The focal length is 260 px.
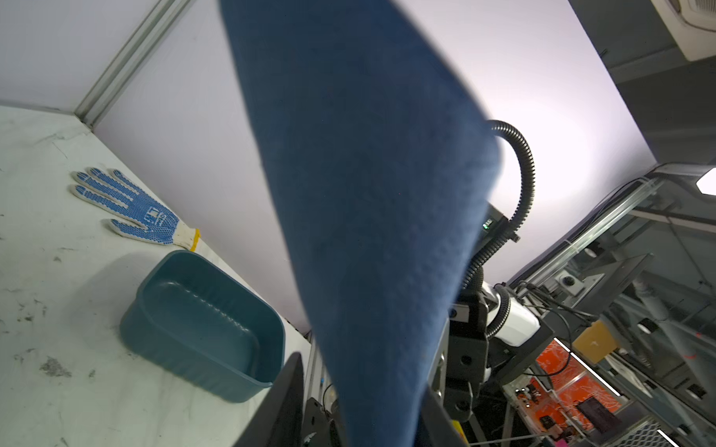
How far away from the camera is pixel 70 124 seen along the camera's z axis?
1.667ft

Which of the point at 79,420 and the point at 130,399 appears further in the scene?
the point at 130,399

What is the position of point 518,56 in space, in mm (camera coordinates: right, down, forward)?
(371, -363, 613)

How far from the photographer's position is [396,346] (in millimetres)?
68

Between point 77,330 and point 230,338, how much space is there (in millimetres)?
214

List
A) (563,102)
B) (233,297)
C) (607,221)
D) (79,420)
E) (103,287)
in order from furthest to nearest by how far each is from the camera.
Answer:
(607,221) > (563,102) > (233,297) > (103,287) > (79,420)

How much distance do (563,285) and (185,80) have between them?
41.68 inches

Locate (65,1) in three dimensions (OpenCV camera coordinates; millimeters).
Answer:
(-481, -342, 413)

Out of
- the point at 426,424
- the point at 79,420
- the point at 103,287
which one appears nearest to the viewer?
the point at 426,424

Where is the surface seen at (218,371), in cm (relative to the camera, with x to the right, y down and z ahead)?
(-19.2, 19.0, 36.3)

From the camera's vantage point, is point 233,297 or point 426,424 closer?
point 426,424

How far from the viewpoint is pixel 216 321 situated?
0.482 metres

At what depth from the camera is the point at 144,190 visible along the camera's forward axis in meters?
0.553

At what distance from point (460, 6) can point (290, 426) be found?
2.487 ft

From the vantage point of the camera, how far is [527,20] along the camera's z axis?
0.595 m

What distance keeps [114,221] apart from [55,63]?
0.309m

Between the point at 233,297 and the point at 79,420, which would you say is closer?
the point at 79,420

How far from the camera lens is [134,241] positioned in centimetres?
45.6

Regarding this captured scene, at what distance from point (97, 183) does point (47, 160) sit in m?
0.068

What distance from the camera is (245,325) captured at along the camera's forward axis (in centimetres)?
51.8

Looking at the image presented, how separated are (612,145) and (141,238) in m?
1.066

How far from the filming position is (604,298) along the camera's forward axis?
0.583 metres

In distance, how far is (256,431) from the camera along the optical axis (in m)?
0.062
